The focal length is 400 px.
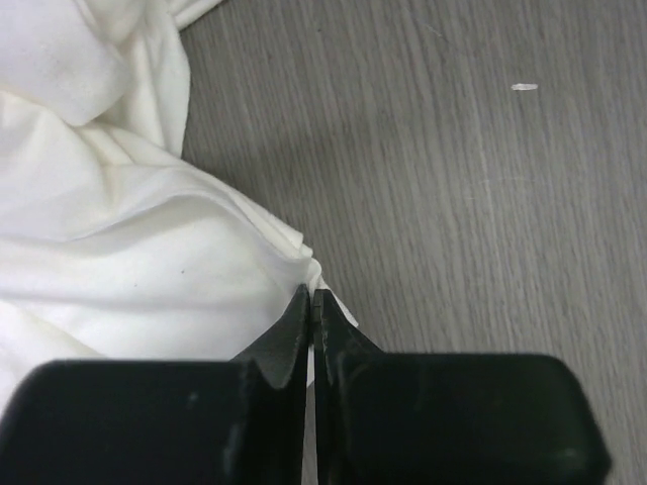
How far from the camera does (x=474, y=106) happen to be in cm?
14.6

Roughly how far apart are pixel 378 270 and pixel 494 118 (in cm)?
7.1

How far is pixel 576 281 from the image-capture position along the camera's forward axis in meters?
0.149

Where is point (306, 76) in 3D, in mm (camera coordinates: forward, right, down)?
(152, -7, -65)

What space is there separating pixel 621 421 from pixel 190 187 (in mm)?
184

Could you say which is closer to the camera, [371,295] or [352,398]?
[352,398]

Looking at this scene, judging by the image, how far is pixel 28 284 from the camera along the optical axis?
0.141 meters

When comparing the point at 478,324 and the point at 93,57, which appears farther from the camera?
the point at 478,324

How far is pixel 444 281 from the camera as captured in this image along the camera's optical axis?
15.5cm

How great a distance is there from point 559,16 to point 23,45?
0.178 meters

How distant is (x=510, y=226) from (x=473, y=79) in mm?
56

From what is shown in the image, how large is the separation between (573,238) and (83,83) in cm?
18.1

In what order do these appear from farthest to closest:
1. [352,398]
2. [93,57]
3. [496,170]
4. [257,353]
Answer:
[496,170] → [93,57] → [257,353] → [352,398]

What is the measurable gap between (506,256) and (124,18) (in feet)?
0.525

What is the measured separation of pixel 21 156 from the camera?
13.3 cm

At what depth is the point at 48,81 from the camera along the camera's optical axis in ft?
0.415

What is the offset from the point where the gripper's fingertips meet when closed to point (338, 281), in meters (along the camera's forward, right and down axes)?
(0.010, 0.009, -0.004)

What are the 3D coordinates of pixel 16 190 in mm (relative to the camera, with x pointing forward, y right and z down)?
(134, -105, -19)

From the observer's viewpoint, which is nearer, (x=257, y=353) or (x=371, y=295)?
(x=257, y=353)

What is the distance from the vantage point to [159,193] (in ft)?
0.434

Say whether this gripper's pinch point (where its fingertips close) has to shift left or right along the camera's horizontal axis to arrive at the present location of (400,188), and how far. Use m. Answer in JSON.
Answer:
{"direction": "right", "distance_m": 0.033}

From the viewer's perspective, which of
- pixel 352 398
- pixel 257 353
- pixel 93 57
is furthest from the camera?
pixel 93 57

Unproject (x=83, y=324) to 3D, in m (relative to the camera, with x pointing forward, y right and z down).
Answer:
(0.152, -0.093, 0.031)

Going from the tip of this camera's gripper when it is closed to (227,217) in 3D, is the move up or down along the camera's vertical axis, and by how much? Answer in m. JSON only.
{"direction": "up", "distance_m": 0.028}

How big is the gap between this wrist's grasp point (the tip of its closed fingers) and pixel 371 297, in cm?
2.4

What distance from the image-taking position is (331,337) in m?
0.094

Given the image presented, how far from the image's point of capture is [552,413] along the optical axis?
3.1 centimetres
